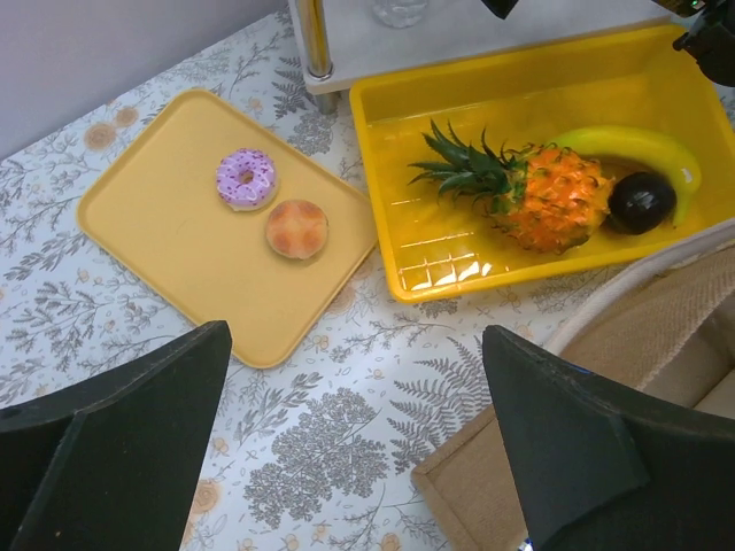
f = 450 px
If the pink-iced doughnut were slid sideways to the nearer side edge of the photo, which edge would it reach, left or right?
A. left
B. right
A

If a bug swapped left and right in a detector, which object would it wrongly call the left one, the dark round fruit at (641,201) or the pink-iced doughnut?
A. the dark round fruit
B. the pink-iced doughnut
A

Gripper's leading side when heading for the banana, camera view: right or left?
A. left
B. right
B

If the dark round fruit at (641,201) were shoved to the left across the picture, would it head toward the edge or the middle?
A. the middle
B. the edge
A

